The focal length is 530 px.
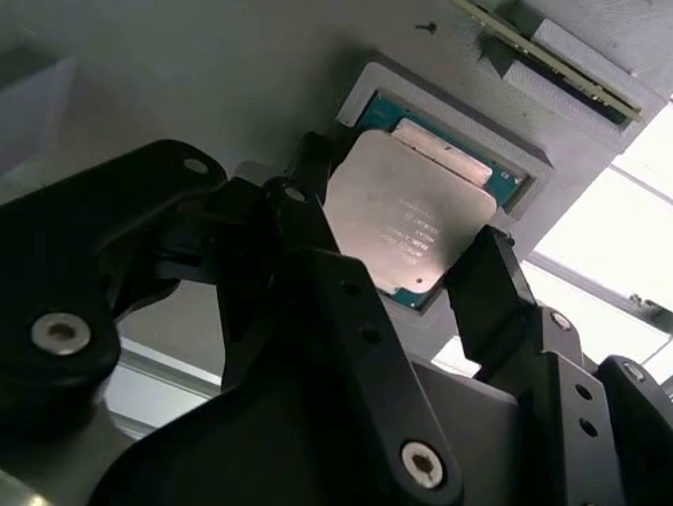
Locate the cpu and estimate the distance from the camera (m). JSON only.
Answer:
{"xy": [410, 220], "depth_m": 0.144}

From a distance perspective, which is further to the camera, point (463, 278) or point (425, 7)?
point (463, 278)

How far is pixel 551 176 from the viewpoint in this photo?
0.137 metres

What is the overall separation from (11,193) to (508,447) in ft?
0.528

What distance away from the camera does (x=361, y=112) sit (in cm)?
13.1

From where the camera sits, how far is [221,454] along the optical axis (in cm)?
6.4

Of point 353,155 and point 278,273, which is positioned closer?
point 278,273

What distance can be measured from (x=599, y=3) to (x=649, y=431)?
9.8cm

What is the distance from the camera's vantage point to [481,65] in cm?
13.4

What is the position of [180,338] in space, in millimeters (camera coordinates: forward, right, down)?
(197, -56, 31)

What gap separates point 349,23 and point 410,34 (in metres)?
0.016

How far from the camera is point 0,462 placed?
0.192 ft

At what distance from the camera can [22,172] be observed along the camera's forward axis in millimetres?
164

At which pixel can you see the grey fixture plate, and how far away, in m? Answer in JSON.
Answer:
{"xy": [207, 47], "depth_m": 0.138}

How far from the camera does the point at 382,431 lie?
0.065 metres

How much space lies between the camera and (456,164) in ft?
0.447

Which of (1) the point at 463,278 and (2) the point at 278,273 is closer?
(2) the point at 278,273

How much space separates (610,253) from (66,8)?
0.175 meters

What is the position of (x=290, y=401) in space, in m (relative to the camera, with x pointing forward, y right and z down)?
(0.075, -0.006, 0.021)
